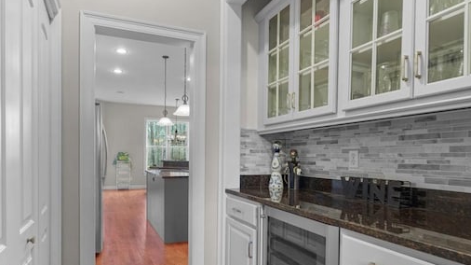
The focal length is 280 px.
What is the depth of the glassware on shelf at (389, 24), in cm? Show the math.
Endpoints: (389, 10), (389, 33)
Real size ≈ 10.8 cm
Size in the image = 33 - 10 = 23 px
Distance = focal length * real size / size in the image = 280 * 10.8 / 23 = 131.5 cm
